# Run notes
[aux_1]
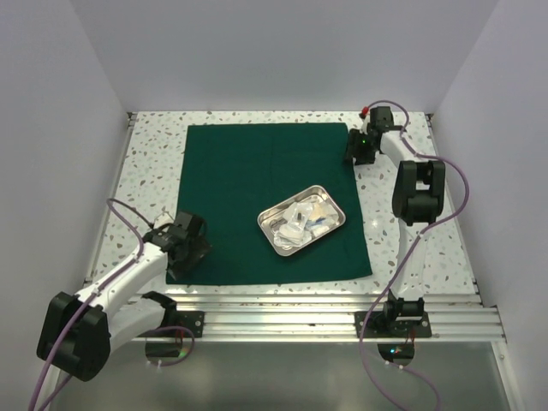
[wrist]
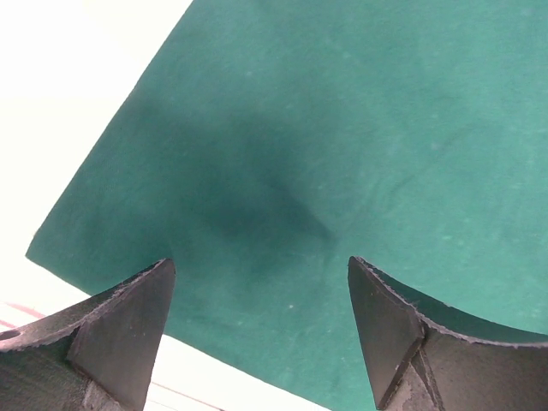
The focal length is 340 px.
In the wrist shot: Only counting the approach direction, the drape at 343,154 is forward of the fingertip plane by 1.4 inches.
